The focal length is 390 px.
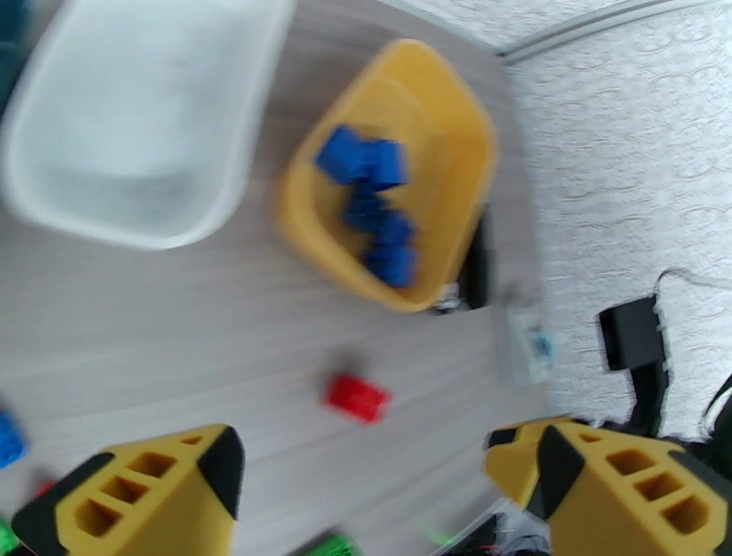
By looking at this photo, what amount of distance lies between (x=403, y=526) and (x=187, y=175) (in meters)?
0.414

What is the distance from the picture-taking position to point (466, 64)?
1.672 ft

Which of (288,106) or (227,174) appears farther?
(288,106)

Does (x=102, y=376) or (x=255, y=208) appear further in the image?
(x=255, y=208)

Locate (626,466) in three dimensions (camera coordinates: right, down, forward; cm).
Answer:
(6.0, 4.7, 6.7)

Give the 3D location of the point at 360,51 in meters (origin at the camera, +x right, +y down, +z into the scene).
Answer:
(-0.018, -0.240, 0.366)

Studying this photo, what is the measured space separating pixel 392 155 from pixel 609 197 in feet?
1.323

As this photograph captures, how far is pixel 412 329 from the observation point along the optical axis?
0.392 m

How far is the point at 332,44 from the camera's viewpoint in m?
0.344

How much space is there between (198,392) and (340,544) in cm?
19.6

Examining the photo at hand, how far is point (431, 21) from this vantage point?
1.507 ft

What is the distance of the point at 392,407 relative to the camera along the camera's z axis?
0.367 metres

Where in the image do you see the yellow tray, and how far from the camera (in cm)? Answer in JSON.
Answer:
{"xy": [302, 228], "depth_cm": 24.5}

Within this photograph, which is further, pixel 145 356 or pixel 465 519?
pixel 465 519

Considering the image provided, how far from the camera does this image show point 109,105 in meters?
0.205

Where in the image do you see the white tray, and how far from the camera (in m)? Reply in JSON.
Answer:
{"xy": [137, 119], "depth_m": 0.222}

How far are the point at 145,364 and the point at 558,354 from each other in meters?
0.628

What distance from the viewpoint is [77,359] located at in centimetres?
19.0

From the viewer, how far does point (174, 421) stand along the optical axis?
0.232 meters
